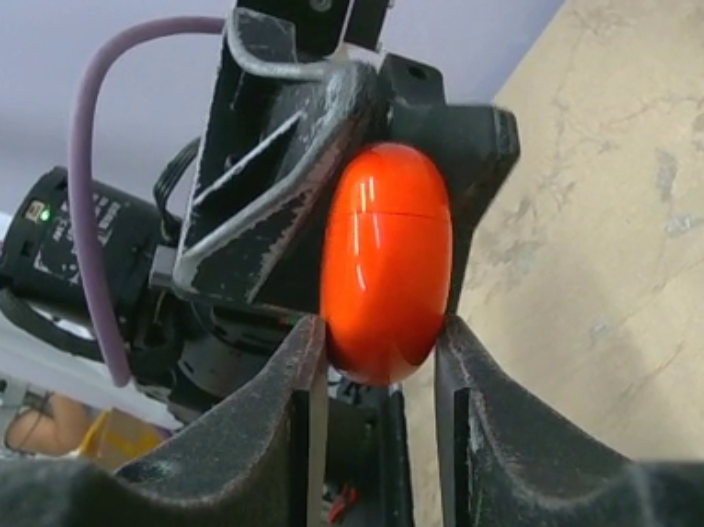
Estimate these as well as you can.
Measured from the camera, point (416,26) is 664 millimeters away.
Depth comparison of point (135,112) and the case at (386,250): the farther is point (135,112).
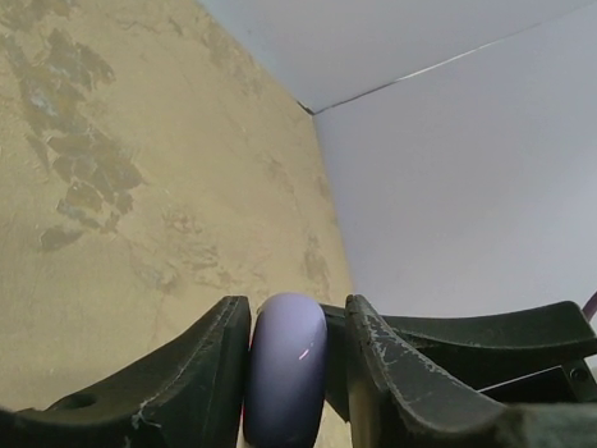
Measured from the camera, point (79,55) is 363 millimeters away.
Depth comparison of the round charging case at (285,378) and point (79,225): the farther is point (79,225).
